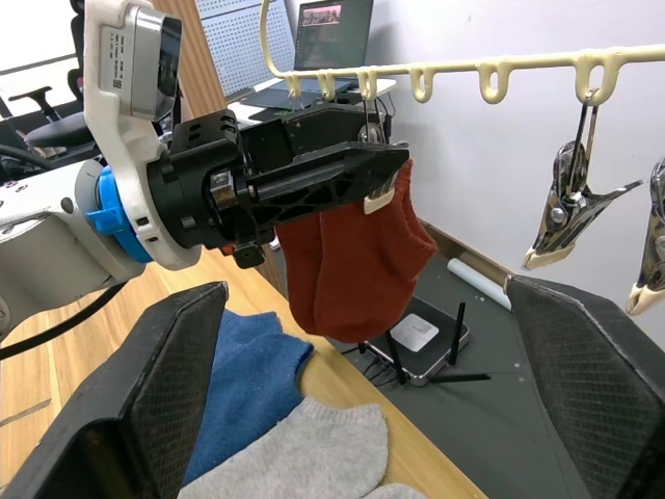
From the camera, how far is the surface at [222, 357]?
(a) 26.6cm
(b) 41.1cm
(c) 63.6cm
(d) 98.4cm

(b) 41.1cm

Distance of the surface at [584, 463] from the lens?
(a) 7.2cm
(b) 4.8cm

(a) 7.2cm

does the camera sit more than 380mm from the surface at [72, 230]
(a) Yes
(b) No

(b) No

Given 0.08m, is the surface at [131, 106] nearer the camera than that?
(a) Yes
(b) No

(b) No

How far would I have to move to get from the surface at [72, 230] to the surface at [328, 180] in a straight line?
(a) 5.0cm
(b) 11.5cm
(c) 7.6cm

(b) 11.5cm

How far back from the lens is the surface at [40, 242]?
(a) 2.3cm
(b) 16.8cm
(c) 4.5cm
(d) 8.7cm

(b) 16.8cm

